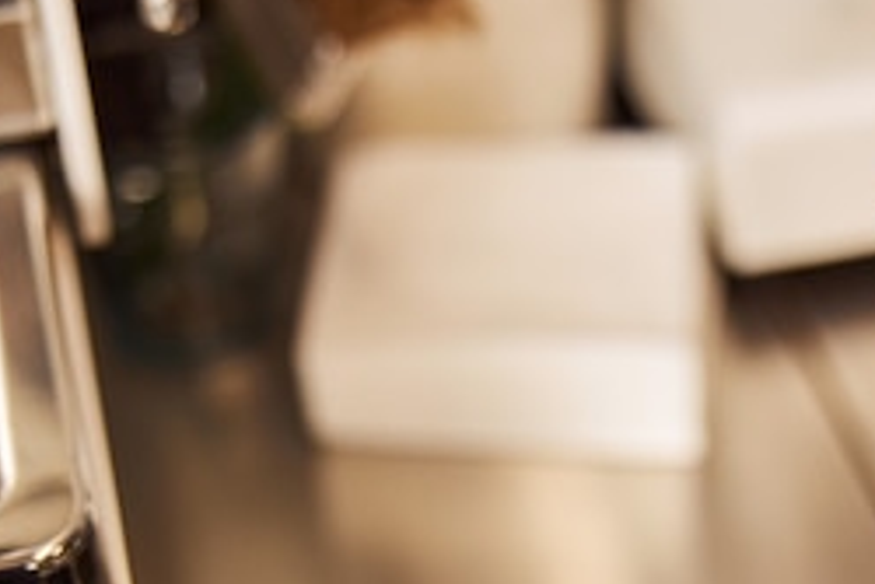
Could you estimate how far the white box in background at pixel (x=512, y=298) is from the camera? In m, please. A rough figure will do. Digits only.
0.95
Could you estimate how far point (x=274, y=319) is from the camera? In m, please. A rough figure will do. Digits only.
1.00
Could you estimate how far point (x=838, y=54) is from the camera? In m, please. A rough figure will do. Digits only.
0.99
